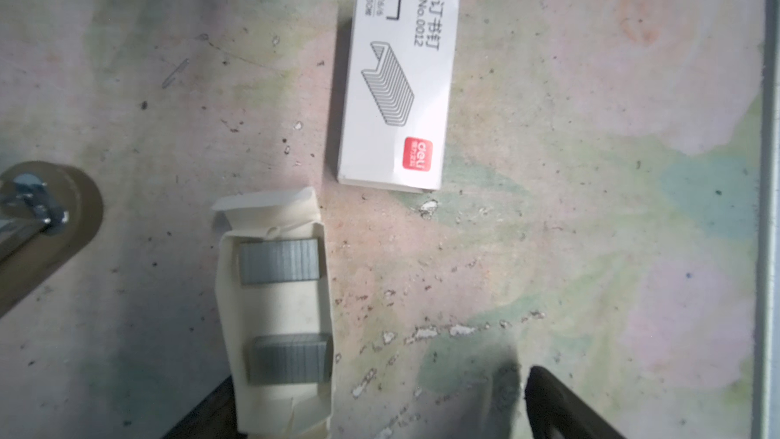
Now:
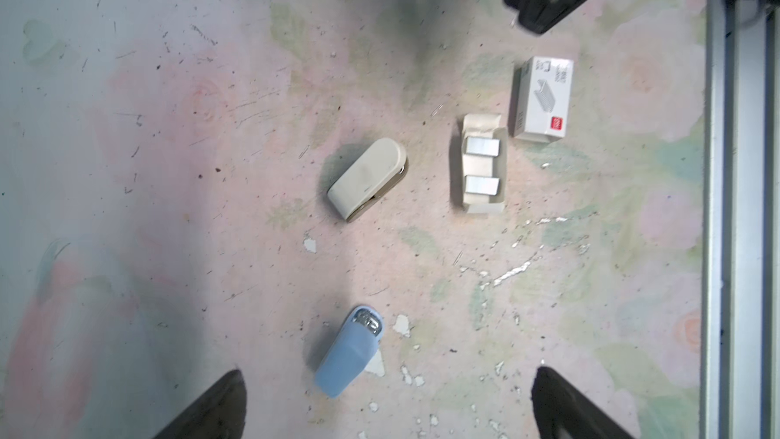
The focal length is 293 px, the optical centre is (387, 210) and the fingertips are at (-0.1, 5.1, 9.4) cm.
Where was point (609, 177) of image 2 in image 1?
[565, 234]
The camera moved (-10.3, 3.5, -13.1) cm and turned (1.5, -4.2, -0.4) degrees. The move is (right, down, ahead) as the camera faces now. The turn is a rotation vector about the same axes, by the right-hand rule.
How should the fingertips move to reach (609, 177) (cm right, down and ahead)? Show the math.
Same point in image 1: (565, 234)
Lens distortion: small
Corrected for the turn = (565, 234) rotated by (-1.5, 4.2, 0.4) degrees = (596, 245)
Parallax in y = 245 - 177 = 68 px
Pixels from centre = 245 - 210 = 35 px
Depth = (focal length × move down - pixels from centre × move ahead) / parallax = (293 × 3.5 - 35 × (-13.1)) / 68 = (1025.5 - (-458.5)) / 68 = 1484 / 68 = 21.8 cm
Right of the camera = (x - centre x) × depth / focal length = (609 - 387) × 21.8 / 293 = 16.5 cm
Down from the camera = (y - centre y) × depth / focal length = (177 - 210) × 21.8 / 293 = -2.5 cm
From the fingertips = (right, down, depth) - fingertips = (16.5, -2.5, 21.8) - (-0.1, 5.1, 9.4) = (16.6, -7.6, 12.4) cm
Is that point where the fingertips would close? no
